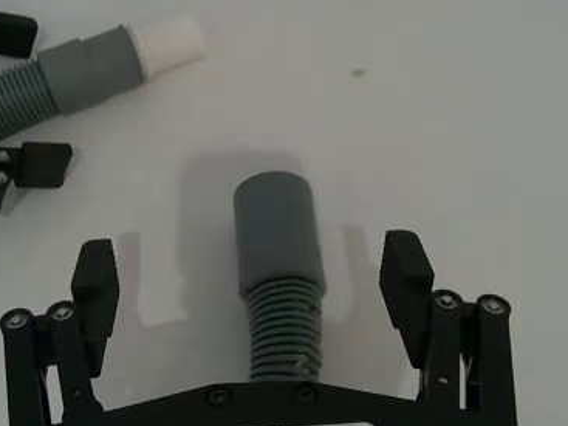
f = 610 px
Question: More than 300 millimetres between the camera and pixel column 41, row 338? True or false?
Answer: False

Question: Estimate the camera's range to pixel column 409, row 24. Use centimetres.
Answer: Around 30 centimetres

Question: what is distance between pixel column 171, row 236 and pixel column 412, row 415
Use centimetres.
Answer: Around 15 centimetres

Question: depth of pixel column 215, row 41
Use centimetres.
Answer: Around 30 centimetres

